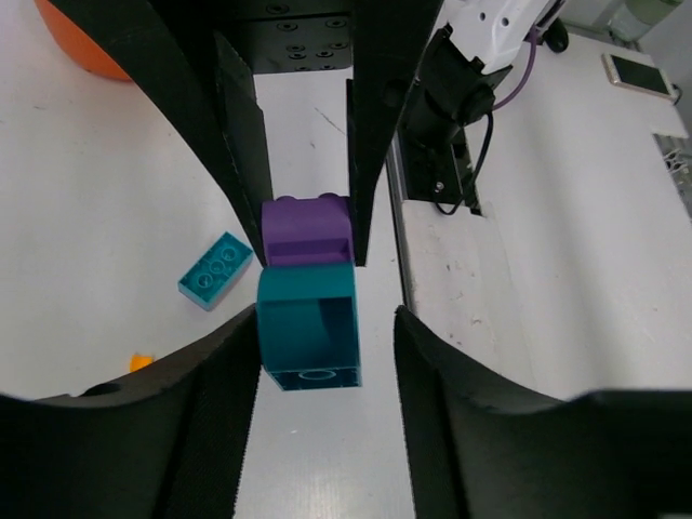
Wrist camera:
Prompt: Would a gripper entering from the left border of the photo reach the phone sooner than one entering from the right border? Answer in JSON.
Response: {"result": "no"}

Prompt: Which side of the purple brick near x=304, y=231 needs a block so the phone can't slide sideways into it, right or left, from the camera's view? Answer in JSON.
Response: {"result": "right"}

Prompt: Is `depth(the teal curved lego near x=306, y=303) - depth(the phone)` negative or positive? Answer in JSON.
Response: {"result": "negative"}

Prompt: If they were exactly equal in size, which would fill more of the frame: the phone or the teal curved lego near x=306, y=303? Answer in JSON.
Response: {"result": "the teal curved lego"}

